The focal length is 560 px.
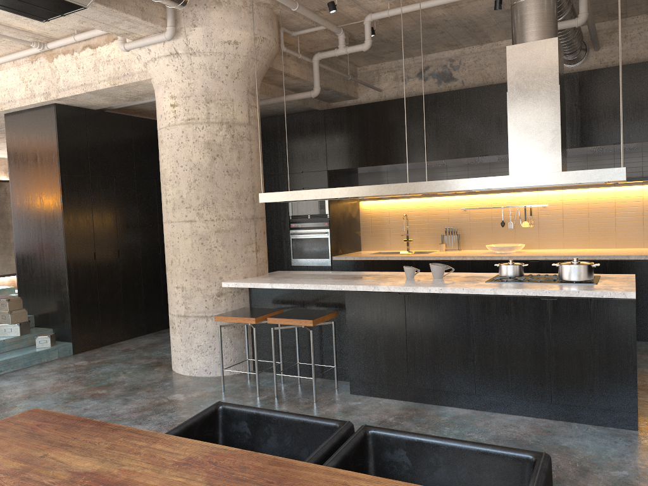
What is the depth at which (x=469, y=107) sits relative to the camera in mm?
6891

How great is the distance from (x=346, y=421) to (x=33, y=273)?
6.11 m

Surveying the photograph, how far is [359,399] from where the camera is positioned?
470cm

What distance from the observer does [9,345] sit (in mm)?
6462

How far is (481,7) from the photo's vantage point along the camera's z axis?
6.32m

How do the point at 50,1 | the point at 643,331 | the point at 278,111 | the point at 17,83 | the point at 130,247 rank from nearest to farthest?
the point at 50,1, the point at 643,331, the point at 17,83, the point at 130,247, the point at 278,111

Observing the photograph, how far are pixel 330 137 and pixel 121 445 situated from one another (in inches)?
246

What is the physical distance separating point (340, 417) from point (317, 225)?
4074 millimetres

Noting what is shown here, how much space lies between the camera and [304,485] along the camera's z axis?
66.3 inches

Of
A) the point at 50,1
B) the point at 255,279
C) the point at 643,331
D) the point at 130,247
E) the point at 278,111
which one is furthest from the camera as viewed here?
the point at 278,111

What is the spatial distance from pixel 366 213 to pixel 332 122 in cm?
164

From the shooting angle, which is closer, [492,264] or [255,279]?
[255,279]

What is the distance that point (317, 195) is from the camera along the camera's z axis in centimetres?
510

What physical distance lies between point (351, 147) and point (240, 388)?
3837 millimetres

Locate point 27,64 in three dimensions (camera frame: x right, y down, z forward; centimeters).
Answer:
(-349, -211, 662)

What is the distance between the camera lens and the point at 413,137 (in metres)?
7.26

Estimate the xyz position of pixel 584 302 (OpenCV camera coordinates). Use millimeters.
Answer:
(1805, 415, 3891)

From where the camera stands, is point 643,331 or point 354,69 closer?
point 643,331

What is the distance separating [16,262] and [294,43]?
4.50 m

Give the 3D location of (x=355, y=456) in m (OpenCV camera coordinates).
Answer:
(0.12, 0.79, 2.06)

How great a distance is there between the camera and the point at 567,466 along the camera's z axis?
3.33m

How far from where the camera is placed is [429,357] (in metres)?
4.46

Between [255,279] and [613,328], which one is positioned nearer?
[613,328]
